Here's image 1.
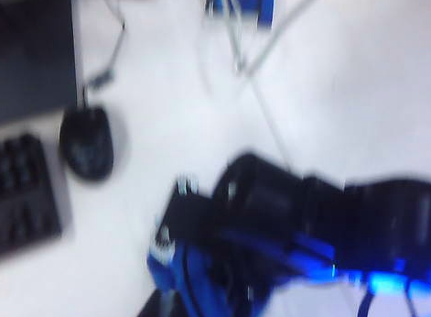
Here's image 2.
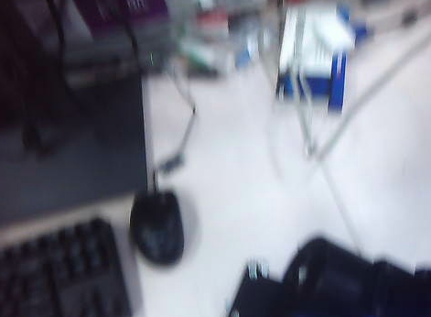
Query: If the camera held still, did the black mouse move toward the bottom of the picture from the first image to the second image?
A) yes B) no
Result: A) yes
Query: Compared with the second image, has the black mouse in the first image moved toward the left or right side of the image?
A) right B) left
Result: B) left
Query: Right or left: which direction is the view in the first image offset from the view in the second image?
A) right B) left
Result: A) right
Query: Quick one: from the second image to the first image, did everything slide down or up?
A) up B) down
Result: A) up
